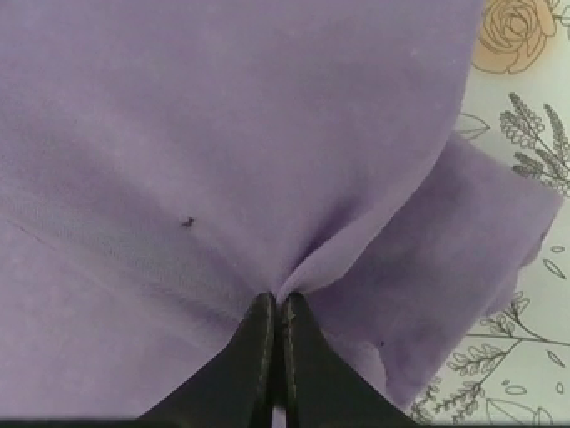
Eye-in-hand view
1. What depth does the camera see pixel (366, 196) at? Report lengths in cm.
around 17.3 cm
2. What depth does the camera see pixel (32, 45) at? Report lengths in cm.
around 17.5 cm
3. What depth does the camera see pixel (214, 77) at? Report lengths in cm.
around 17.7 cm
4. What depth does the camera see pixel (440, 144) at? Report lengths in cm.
around 17.6 cm
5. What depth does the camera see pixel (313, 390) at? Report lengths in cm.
around 9.0 cm
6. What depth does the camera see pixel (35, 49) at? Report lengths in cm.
around 17.5 cm
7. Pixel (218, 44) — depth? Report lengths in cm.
around 17.6 cm
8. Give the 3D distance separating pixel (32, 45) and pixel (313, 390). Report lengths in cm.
around 13.1 cm
